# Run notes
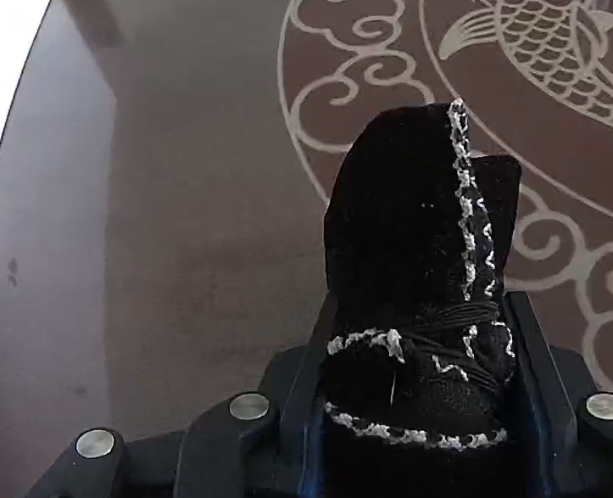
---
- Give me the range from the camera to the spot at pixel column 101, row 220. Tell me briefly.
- Approximately 17.2 cm.
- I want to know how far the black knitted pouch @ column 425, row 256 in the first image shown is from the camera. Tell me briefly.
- Its depth is about 9.8 cm.
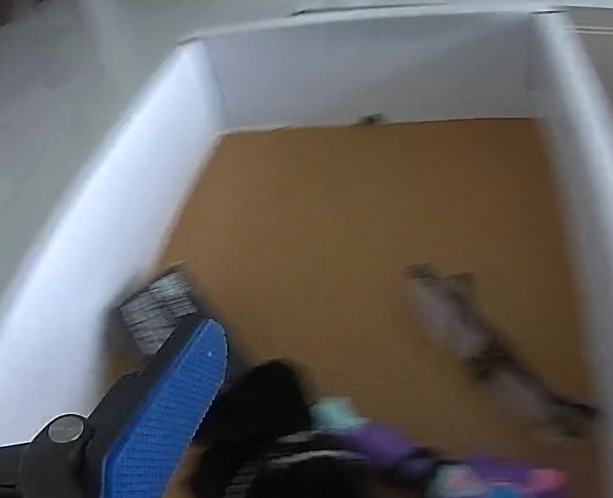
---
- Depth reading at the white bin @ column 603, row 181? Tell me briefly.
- Approximately 21.4 cm.
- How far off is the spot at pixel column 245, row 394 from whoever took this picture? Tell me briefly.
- Close to 26.2 cm.
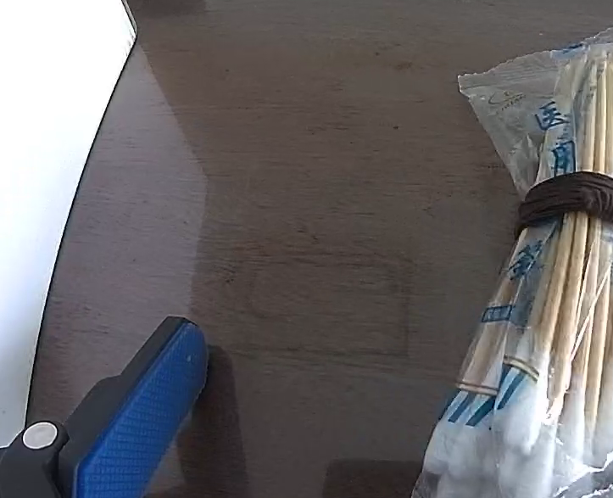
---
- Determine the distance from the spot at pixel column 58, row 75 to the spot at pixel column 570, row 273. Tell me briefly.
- Roughly 16.6 cm in a straight line.
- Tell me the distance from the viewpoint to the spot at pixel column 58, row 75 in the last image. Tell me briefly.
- That's 16.0 cm.
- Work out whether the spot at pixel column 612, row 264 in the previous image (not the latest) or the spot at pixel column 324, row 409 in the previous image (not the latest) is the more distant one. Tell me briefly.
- The spot at pixel column 324, row 409 in the previous image (not the latest) is deeper.
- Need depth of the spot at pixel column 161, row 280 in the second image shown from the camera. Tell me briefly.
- Approximately 32.1 cm.
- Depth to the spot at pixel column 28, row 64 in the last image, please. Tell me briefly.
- The spot at pixel column 28, row 64 in the last image sits about 14.4 cm away.
